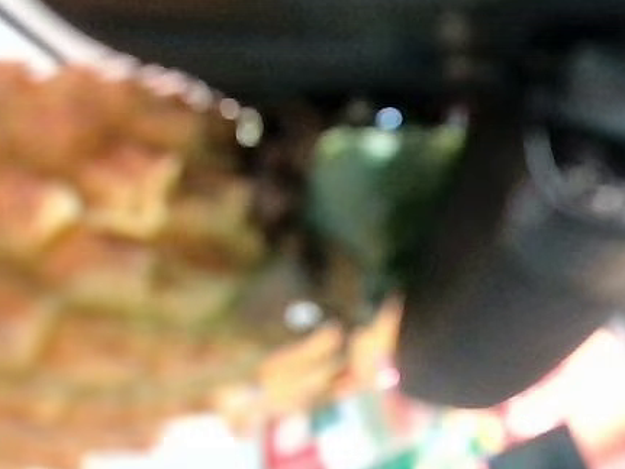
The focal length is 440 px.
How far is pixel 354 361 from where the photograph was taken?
0.116 metres

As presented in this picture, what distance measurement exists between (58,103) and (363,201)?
0.062m

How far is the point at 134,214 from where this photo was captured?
0.293ft

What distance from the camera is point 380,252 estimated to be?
0.280ft

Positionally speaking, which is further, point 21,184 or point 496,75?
point 21,184

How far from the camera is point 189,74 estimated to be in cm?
6.6

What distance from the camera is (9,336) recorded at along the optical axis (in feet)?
0.296

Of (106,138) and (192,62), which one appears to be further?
(106,138)

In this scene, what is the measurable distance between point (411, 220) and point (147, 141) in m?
0.053

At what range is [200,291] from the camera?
0.092 metres

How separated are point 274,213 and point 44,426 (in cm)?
6.5

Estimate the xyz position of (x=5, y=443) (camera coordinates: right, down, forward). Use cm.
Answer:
(-6.2, 4.4, 10.2)

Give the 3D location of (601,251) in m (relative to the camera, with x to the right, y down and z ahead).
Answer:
(0.036, 0.002, 0.050)

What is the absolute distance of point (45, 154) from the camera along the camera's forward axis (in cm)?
9.2

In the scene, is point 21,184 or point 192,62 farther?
point 21,184

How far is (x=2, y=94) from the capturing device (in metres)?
0.106

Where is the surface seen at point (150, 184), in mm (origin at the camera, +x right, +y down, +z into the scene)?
(-29, -9, 89)

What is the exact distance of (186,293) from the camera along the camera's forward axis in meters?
0.092

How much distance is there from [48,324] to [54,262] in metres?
0.012

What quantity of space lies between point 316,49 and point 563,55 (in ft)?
0.104

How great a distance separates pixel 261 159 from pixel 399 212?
0.028 metres
